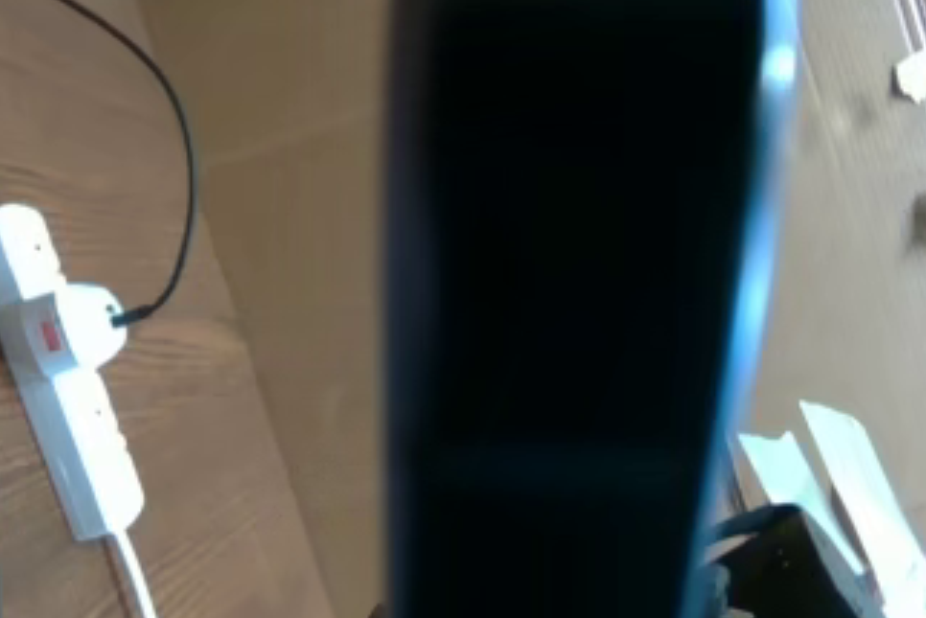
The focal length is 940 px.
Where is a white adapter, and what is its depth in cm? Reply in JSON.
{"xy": [53, 314], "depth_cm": 52.9}
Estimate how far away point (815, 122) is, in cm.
90.7
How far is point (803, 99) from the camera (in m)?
0.91
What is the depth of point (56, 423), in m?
0.55
